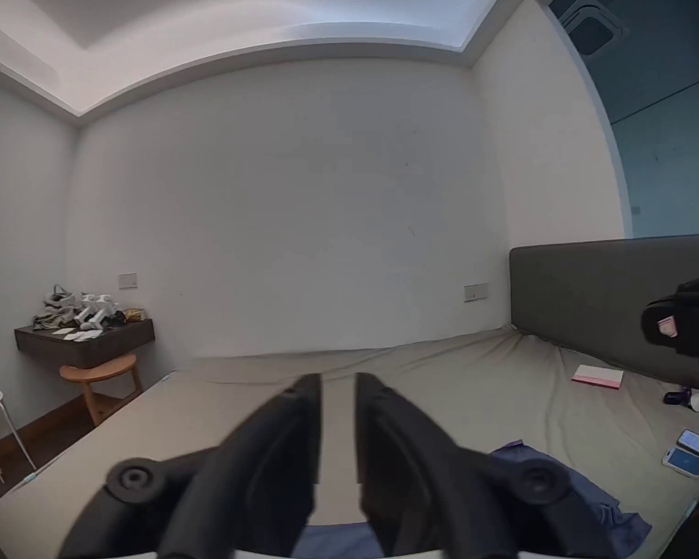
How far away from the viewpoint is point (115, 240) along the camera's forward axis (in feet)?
4.130

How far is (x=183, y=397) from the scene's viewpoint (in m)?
0.877

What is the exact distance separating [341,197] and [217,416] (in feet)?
3.914

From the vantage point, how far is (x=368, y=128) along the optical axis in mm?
1356

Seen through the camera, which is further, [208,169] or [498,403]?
[208,169]

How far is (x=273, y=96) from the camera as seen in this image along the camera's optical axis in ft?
4.239

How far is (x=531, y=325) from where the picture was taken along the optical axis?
1255 millimetres

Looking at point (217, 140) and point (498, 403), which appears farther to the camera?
point (217, 140)

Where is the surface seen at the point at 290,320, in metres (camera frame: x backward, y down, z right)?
(-1.389, 0.228, -0.317)

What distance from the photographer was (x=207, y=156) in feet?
4.221

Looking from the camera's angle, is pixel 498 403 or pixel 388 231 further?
pixel 388 231

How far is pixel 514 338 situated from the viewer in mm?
1261

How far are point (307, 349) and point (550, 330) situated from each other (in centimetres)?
132.1

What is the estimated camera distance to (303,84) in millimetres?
1302

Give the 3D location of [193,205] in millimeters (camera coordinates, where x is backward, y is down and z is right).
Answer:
(-1300, -425, -911)

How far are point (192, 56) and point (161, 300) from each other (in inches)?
65.85

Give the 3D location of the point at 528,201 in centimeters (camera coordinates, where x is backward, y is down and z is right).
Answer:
(-124.1, -43.0, 104.5)

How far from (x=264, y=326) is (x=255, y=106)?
1.321 metres

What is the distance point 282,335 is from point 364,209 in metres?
0.824

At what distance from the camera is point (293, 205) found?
1.352 m

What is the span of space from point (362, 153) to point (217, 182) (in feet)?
2.795
